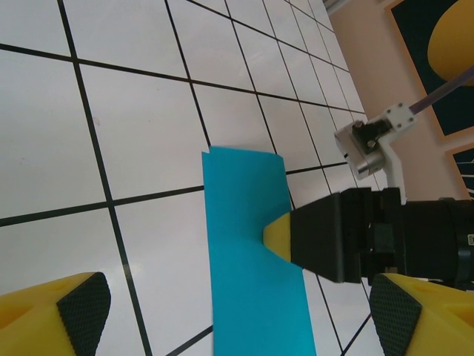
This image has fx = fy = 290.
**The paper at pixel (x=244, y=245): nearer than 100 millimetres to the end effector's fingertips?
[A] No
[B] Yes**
A

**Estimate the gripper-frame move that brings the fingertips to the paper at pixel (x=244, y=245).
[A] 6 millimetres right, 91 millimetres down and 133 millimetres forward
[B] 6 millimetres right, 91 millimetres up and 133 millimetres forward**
A

